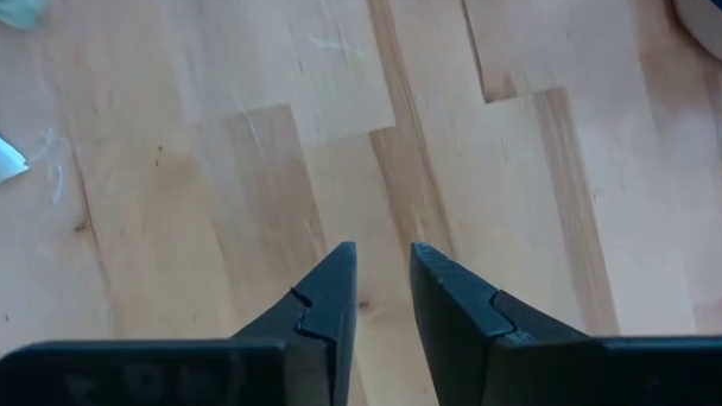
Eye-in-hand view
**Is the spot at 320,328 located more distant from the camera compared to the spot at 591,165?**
no

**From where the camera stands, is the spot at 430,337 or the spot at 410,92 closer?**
spot at 430,337

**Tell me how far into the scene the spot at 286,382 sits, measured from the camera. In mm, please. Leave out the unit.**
40

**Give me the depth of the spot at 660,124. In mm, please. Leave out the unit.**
193

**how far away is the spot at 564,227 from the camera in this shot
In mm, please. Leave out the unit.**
186

